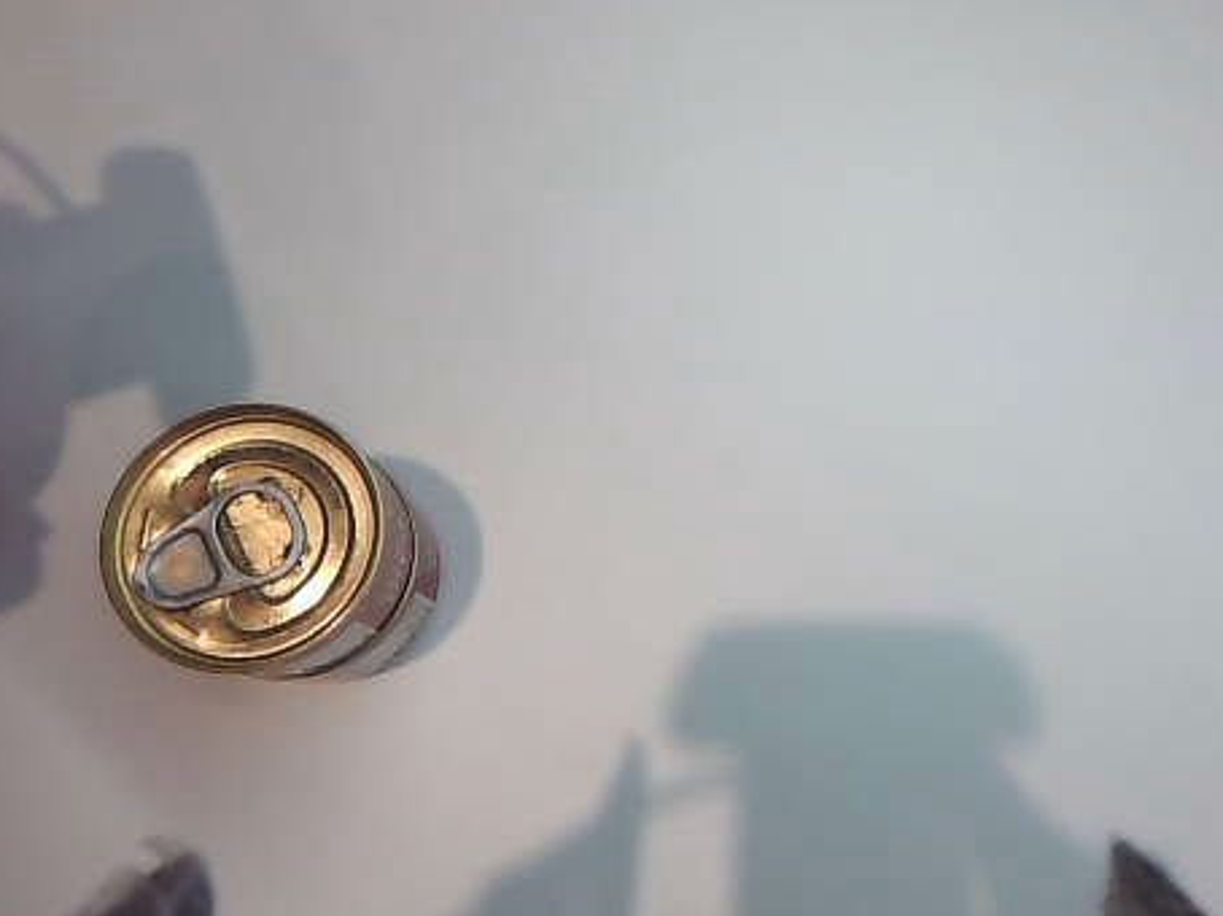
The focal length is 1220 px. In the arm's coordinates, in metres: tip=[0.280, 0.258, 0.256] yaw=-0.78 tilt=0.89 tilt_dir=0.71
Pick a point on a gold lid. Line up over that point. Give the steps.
Gold lid: at (241, 529)
Spot straight below the gripper: (657, 824)
Offset right in the picture: about -0.087 m
Offset up in the picture: about 0.056 m
Picture right, in the arm's axes = (cos(yaw), sin(yaw)) = (cos(-0.78), sin(-0.78)) = (0.711, -0.703)
Picture up, in the arm's axes = (-sin(yaw), cos(yaw)) = (0.703, 0.711)
Move = offset right * picture right + offset up * picture up = -0.087 * (0.711, -0.703) + 0.056 * (0.703, 0.711) = (-0.022, 0.101) m
Target = tip + move = (0.280, 0.258) + (-0.022, 0.101) = (0.258, 0.359) m
Length of the move = sqrt((-0.022)^2 + 0.101^2) = 0.103 m
Lined up to begin with (within 0.02 m)? 0.103 >= 0.02, so no
